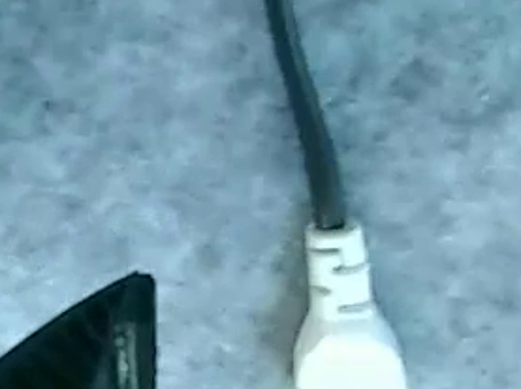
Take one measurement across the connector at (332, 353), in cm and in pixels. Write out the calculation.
Physical size ≈ 1.9 cm
Edge pixels: (294, 353), (401, 353)
Size in pixels = 401 − 294 = 107 px
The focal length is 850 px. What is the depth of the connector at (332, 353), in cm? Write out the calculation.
Distance = focal length × physical size / size in pixels = 850 × 1.9 / 107 = 15.1 cm
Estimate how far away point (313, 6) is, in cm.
12.8
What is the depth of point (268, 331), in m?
0.154
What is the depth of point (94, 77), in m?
0.131
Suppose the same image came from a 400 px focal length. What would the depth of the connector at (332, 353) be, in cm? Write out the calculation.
Distance = focal length × physical size / size in pixels = 400 × 1.9 / 107 = 7.1 cm
